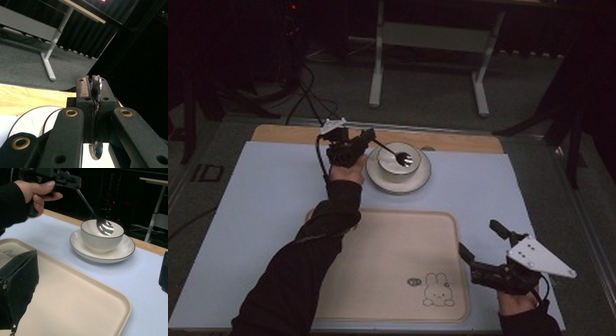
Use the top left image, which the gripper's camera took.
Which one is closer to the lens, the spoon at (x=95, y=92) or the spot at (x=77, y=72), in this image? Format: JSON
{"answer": "spoon at (x=95, y=92)"}
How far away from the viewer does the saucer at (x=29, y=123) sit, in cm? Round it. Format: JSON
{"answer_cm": 23}
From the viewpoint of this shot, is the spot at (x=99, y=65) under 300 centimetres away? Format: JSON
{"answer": true}
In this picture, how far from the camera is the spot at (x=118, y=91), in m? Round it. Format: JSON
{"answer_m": 1.36}
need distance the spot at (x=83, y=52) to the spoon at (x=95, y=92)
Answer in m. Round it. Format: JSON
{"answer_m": 2.49}
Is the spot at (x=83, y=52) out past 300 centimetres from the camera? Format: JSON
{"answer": false}
